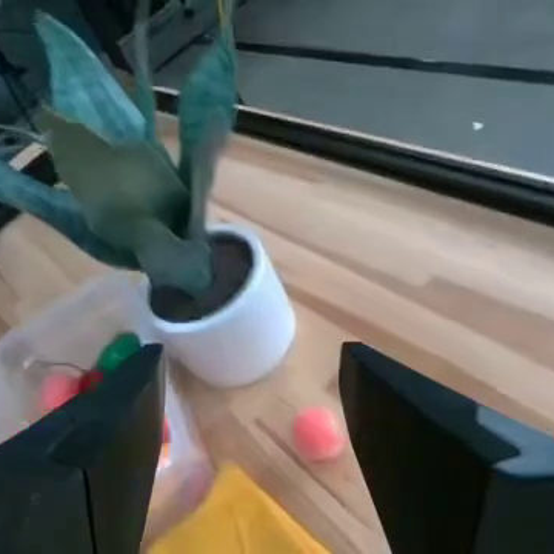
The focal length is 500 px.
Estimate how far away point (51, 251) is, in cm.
59.0
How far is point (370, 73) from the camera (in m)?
2.148
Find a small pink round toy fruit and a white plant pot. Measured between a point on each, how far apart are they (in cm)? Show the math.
Small pink round toy fruit: at (319, 439), depth ≈ 29.1 cm
White plant pot: at (230, 345), depth ≈ 32.6 cm
Difference across the image ≈ 7.1 cm
Depth difference = 32.6 - 29.1 = 3.5 cm
Total distance = √(difference across the image² + depth difference²) = √(7.1² + 3.5²) = 7.9 cm
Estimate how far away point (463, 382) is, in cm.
29.7
